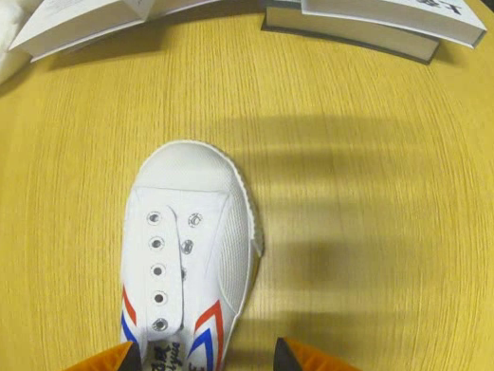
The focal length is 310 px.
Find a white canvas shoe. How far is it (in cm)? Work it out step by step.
Location: (193, 239)
Endpoints: (122, 297), (243, 304)
Apparent span = √((243 − 122)² + (304 − 297)²) = 121 px
Real span ≈ 7.2 cm
Distance = focal length × real span / apparent span = 310 × 7.2 / 121 = 18.4 cm
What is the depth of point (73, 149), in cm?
27.1
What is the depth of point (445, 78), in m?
0.191
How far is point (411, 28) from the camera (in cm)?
16.6
